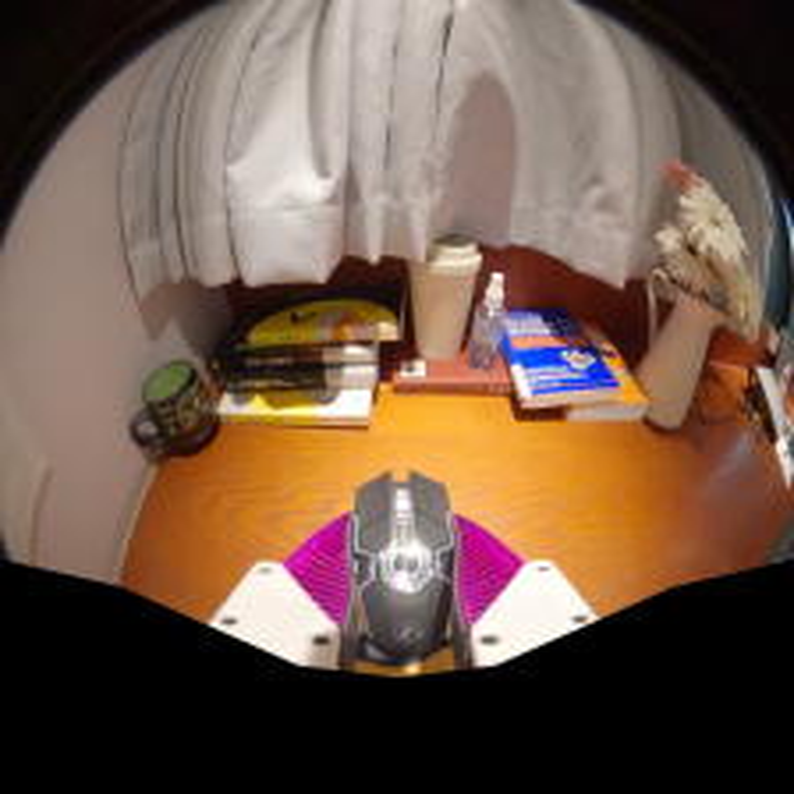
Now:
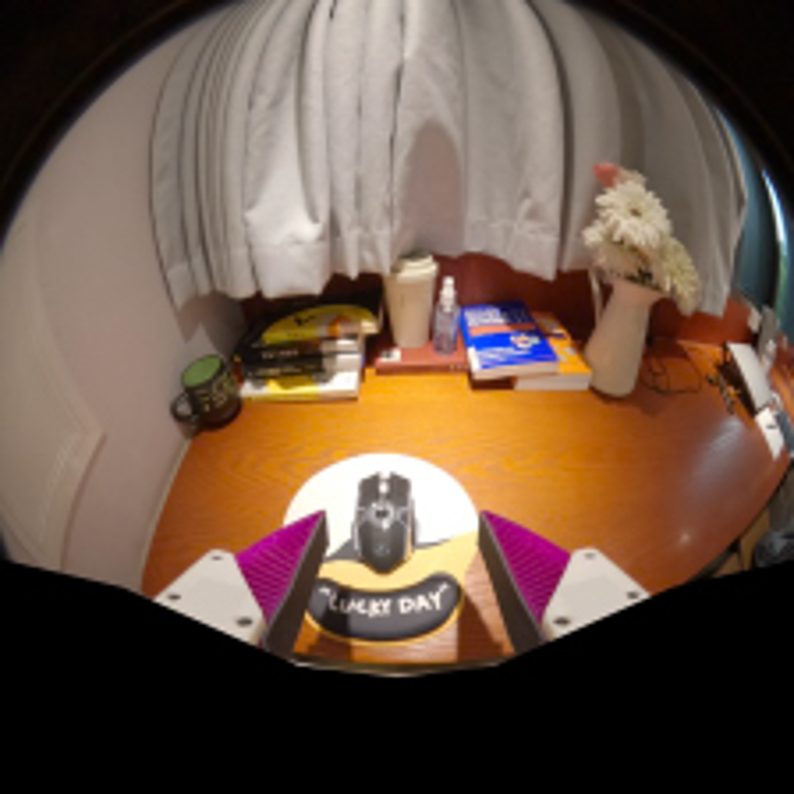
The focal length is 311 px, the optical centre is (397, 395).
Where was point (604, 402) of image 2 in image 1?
[657, 436]
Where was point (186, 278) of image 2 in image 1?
[154, 260]
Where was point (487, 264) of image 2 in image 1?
[532, 261]
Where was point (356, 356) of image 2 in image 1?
[369, 369]
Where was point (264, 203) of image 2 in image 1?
[253, 154]
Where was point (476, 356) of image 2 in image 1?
[524, 376]
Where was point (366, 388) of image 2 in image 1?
[381, 411]
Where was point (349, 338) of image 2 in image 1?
[360, 345]
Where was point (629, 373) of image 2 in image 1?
[682, 402]
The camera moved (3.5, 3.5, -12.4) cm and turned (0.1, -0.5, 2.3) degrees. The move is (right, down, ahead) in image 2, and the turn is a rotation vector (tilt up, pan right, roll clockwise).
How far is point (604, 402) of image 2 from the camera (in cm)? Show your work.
Match in image 1: (657, 436)
Lens distortion: too large to triangulate
Estimated depth ≈ 46.3 cm
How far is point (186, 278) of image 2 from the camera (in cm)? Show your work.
Match in image 1: (154, 260)
Lens distortion: too large to triangulate
Estimated depth ≈ 39.7 cm
